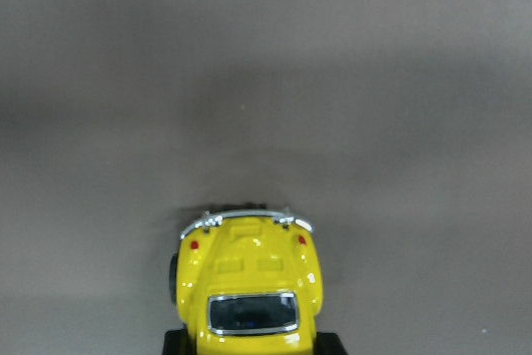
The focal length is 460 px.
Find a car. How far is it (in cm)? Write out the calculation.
Pixel: (245, 302)
Opposite edges: (181, 320), (314, 320)
Apparent size = 314 − 181 = 133 px
Real size ≈ 4.0 cm
Distance from the camera = focal length × real size / apparent size = 460 × 4.0 / 133 = 13.8 cm
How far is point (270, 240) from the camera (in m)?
0.143
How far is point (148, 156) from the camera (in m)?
0.148
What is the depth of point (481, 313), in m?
0.165
